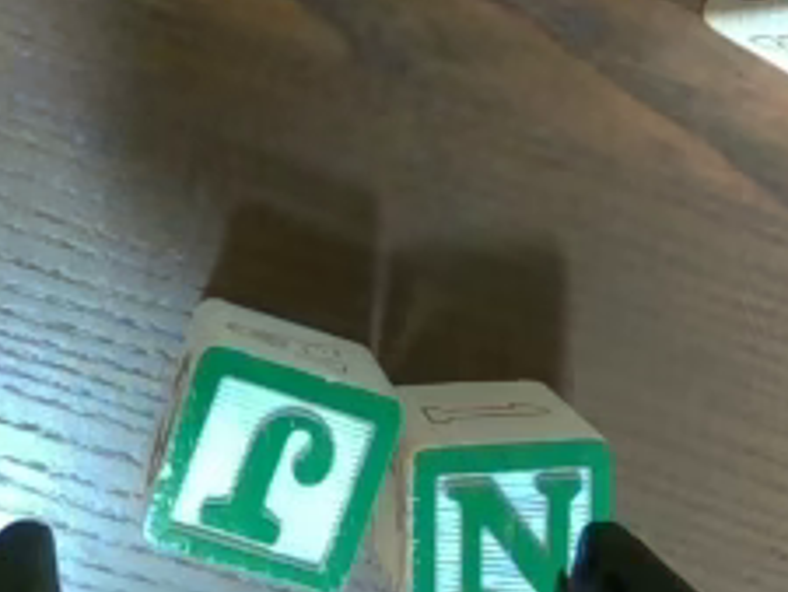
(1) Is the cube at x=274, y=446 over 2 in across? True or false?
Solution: false
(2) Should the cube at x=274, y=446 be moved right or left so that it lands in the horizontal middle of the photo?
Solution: right
